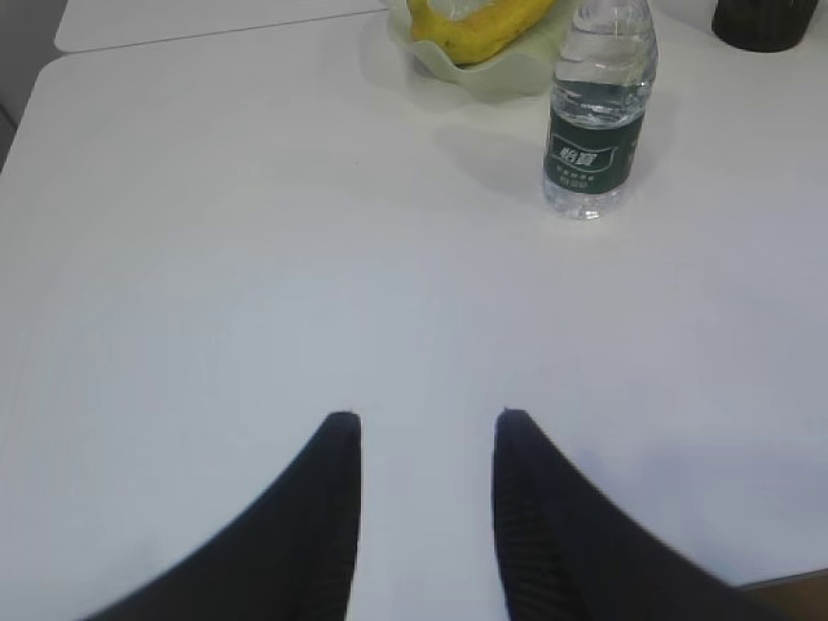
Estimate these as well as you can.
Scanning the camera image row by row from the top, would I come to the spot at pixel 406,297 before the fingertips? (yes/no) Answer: Yes
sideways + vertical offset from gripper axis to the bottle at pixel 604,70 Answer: 0.104 metres right, 0.061 metres up
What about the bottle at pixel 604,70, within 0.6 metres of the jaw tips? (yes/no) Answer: Yes
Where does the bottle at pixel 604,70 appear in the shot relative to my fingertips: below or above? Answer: Above
